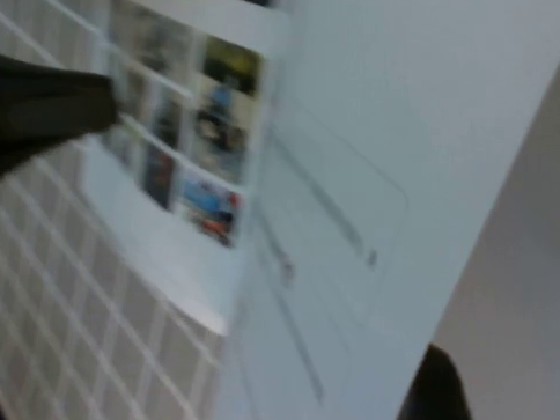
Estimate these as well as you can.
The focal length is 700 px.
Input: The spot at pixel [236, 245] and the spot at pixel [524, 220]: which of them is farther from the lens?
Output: the spot at pixel [236, 245]
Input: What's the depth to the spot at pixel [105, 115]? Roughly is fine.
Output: ~382 mm
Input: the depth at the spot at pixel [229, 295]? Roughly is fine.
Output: ~312 mm
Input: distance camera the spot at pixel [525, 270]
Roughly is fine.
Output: ~221 mm
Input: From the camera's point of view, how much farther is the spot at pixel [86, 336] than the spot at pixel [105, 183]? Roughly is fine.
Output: ~64 mm
